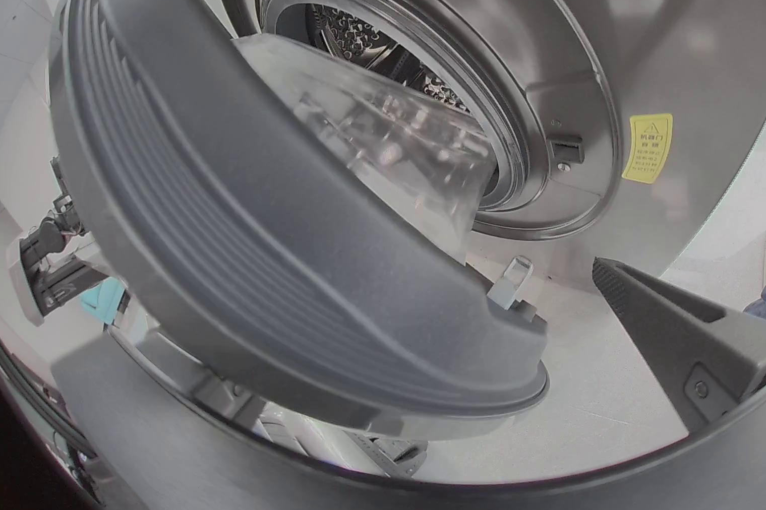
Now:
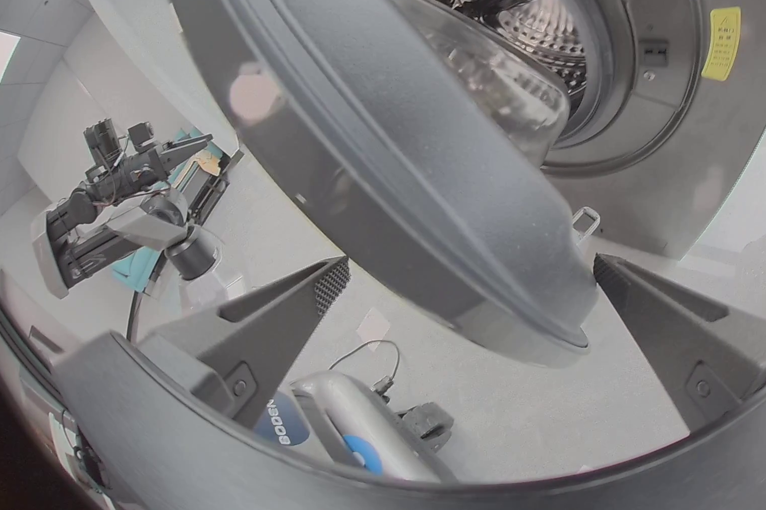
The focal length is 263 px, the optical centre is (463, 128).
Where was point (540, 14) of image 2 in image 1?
hidden
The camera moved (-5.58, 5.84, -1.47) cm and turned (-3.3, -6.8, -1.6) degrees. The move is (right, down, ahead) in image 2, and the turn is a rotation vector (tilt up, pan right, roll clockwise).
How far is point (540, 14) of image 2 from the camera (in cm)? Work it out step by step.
Match in image 1: hidden, so can't triangulate
Depth by eye: about 49.3 cm
